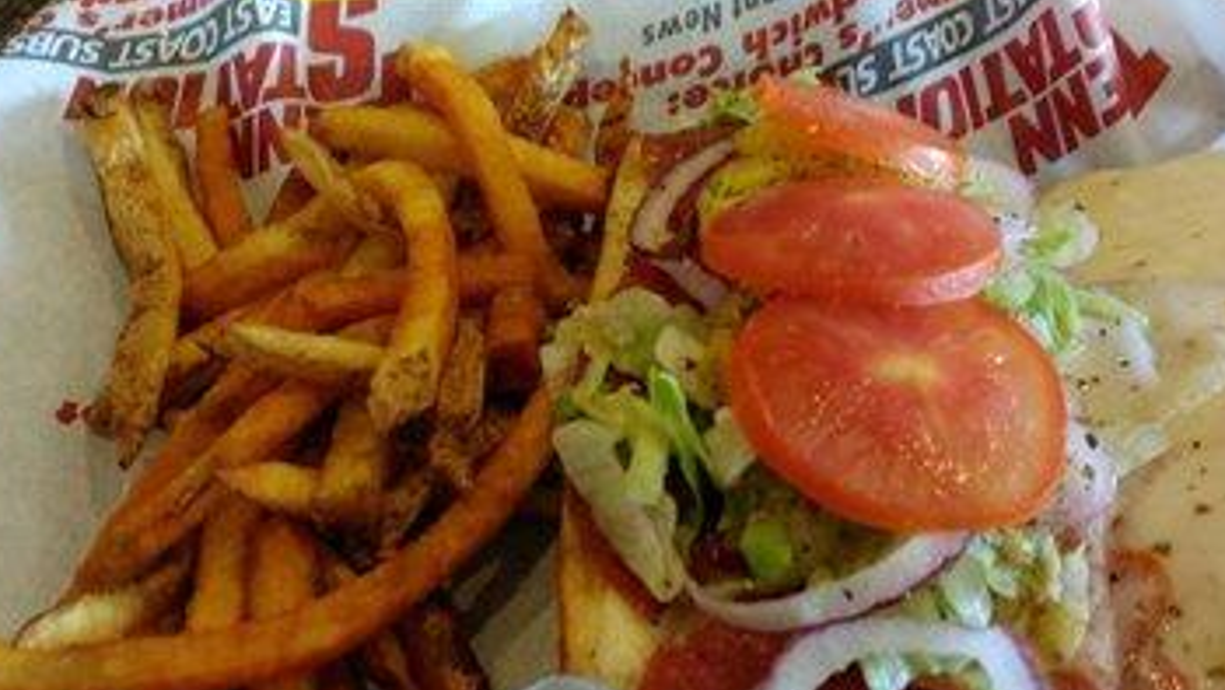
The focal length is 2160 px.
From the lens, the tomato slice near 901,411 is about 0.417 metres away.
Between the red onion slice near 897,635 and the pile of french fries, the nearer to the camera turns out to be the red onion slice.
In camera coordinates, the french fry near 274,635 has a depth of 0.429 metres.
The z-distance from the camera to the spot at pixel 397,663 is 0.451 metres.
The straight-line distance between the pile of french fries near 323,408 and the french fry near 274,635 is 0.072 metres.
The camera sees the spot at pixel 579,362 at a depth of 0.475 metres.
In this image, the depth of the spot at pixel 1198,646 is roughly 0.419 metres.
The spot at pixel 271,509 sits 0.460 metres from the camera.
